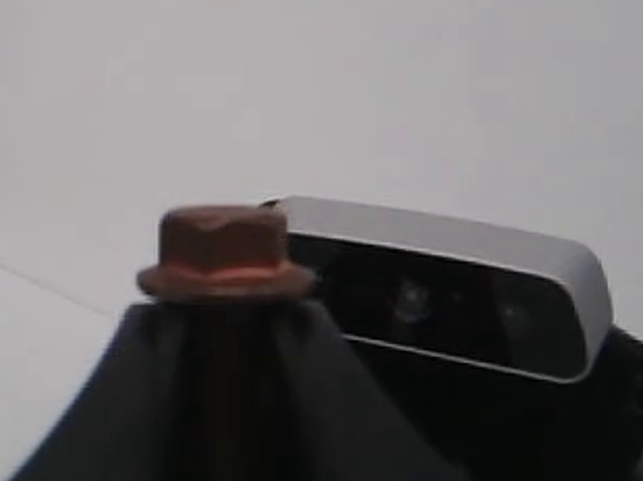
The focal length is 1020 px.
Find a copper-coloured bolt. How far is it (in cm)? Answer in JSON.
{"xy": [220, 253], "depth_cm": 10.6}
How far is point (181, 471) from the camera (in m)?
0.105
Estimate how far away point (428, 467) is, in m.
0.081
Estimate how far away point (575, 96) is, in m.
0.708
